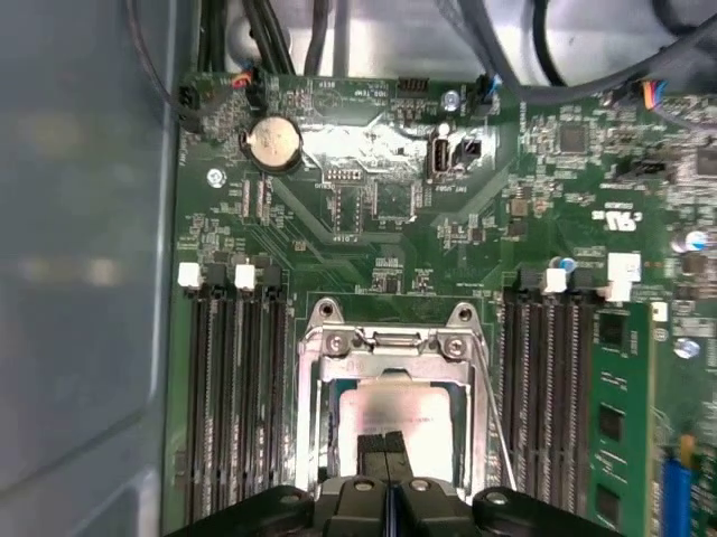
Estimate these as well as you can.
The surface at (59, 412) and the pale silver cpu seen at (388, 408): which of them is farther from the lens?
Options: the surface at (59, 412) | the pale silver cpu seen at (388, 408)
the pale silver cpu seen at (388, 408)
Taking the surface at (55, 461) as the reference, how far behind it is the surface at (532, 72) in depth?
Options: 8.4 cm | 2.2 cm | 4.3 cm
8.4 cm
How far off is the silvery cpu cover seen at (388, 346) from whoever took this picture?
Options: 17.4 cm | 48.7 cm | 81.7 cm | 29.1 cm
17.4 cm
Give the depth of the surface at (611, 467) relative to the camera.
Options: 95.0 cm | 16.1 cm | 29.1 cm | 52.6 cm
16.1 cm
